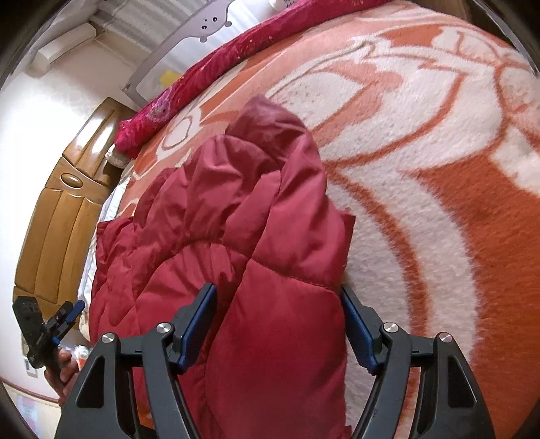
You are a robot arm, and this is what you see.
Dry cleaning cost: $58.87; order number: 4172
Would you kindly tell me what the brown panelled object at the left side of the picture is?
It is a wooden door.

distance camera the jacket @ (270, 236)
[inches]
About 4.3 inches from the camera.

Does point (236, 138) sit beyond the 2.6 inches mark from the camera?
Yes.

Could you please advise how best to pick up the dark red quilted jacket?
Please pinch a fold of its fabric firmly and lift it slowly, so the soft material doesn't slip or snag.

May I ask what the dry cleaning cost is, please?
$58.87

Which is nearer in depth, point (410, 86) or point (351, 275)?
Looks like point (351, 275).

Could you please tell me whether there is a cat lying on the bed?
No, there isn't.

